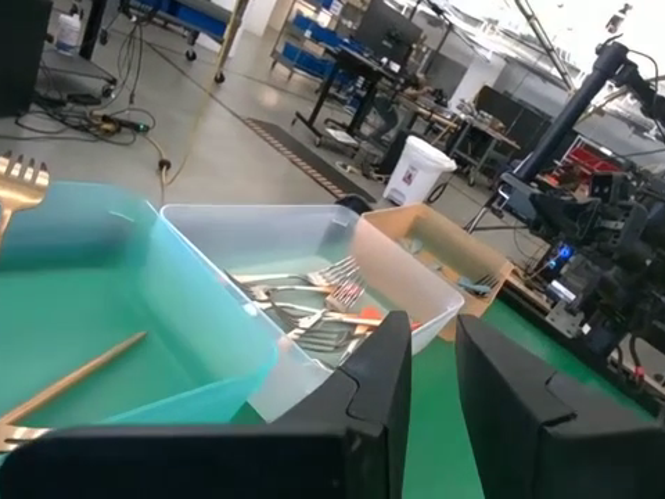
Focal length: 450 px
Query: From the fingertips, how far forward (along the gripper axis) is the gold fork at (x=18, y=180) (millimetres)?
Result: Approx. 162 millimetres.
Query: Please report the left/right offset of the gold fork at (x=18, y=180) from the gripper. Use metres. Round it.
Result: That's 0.23 metres left.
